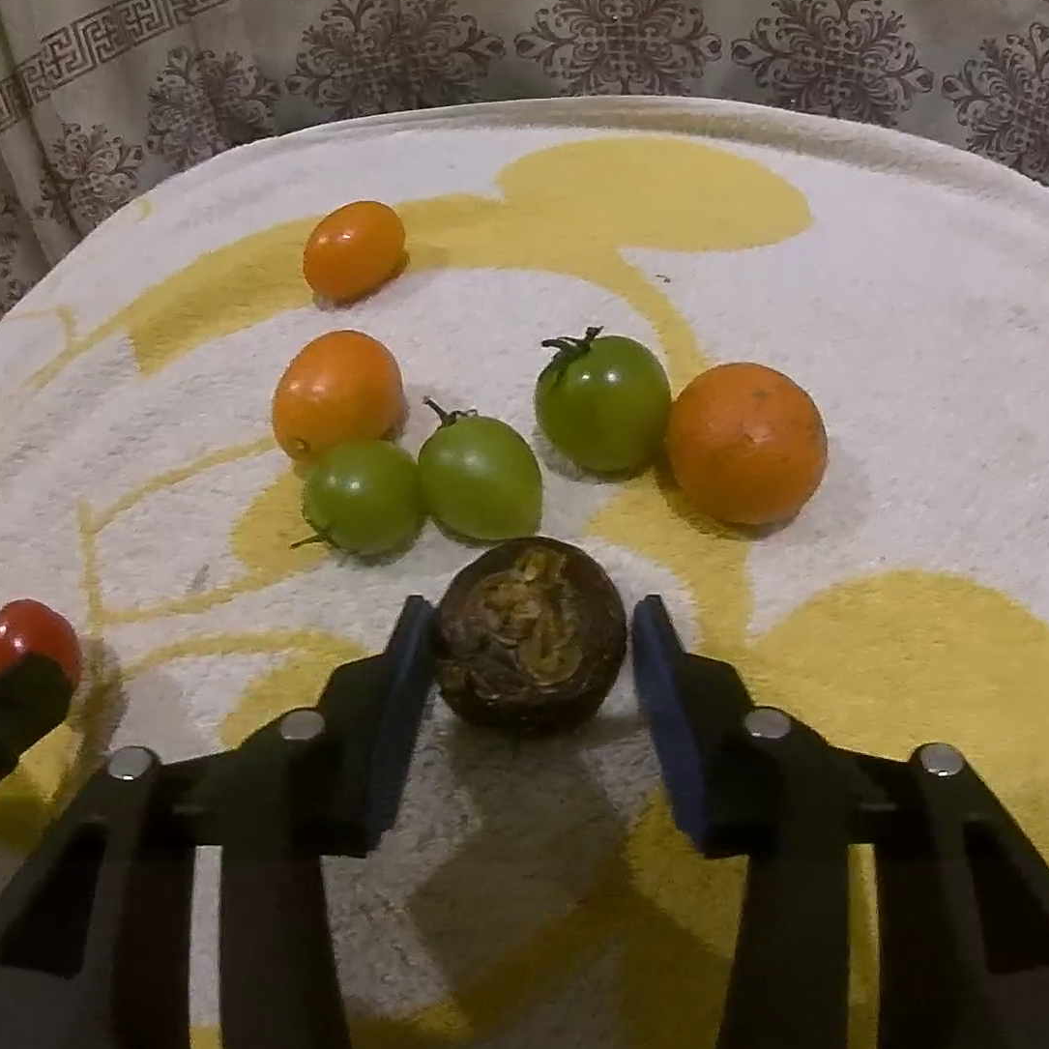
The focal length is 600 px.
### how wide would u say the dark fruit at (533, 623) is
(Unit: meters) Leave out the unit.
0.037

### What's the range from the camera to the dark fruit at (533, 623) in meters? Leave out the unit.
0.107

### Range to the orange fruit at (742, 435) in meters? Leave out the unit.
0.124

